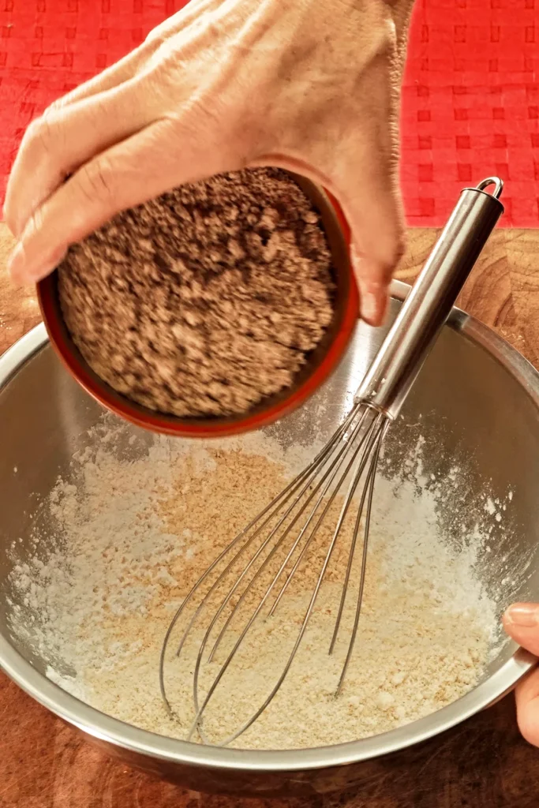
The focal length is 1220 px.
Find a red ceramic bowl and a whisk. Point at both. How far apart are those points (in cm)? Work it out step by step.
Red ceramic bowl: pixel (270, 403), depth ≈ 44.7 cm
Whisk: pixel (329, 484), depth ≈ 47.7 cm
Gap in the image plane ≈ 3.9 cm
Depth gap = 47.7 − 44.7 = 3.0 cm
Distance = √(gap in the image plane² + depth gap²) = √(3.9² + 3.0²) = 4.9 cm
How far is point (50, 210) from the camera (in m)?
0.40
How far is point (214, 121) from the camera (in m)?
0.39
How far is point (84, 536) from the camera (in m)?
0.55
